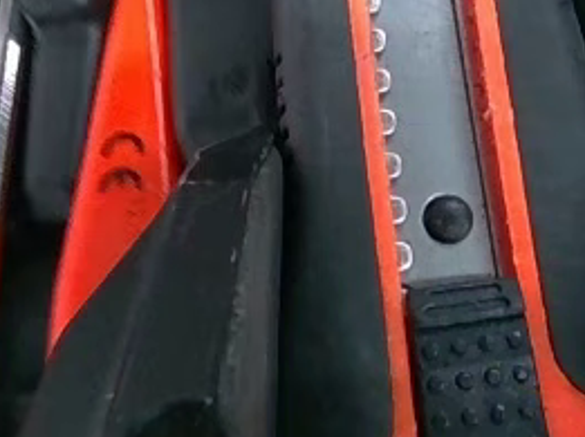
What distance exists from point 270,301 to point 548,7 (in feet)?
0.163

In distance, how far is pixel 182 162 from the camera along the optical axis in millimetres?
114

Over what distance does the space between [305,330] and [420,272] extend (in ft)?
0.048

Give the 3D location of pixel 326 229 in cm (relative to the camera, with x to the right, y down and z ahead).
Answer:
(0.4, 0.1, 9.6)

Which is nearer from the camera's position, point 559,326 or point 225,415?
point 225,415

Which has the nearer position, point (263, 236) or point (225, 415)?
point (225, 415)

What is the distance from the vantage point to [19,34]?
0.412 feet

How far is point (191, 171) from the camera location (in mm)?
95

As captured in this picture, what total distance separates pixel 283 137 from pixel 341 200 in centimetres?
1.4

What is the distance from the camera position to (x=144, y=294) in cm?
7.3

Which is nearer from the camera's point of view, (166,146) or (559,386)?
(559,386)

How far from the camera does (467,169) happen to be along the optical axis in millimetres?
102

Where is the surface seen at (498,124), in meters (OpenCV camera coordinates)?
(0.024, -0.011, 0.099)

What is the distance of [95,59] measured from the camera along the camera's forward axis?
12.1cm

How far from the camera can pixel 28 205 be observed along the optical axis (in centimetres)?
12.4

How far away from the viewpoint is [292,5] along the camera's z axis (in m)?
0.108

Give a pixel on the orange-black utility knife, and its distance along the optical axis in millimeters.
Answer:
(420, 128), 105 millimeters
